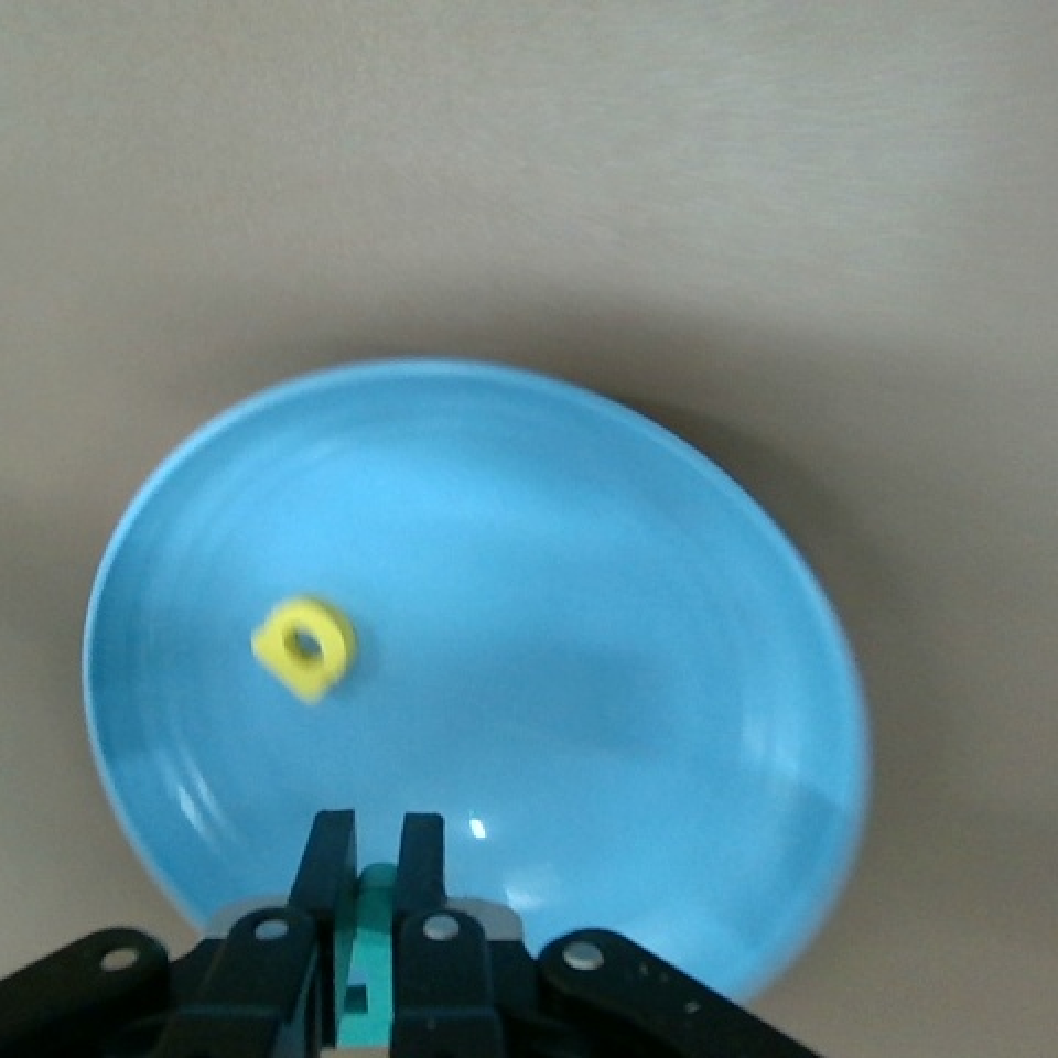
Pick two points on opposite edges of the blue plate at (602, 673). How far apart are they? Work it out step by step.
Physical size: about 18.7 cm
Edge pixels: (92, 607), (862, 715)
Apparent size = sqrt((862 - 92)^2 + (715 - 607)^2) = 778 px
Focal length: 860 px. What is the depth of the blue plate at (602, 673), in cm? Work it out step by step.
Depth = focal length * physical size / apparent size = 860 * 18.7 / 778 = 20.7 cm
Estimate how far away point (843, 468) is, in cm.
19.3
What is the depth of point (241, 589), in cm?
22.7
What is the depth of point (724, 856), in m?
0.22
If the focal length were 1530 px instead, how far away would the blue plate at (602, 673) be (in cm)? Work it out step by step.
Depth = focal length * physical size / apparent size = 1530 * 18.7 / 778 = 36.8 cm
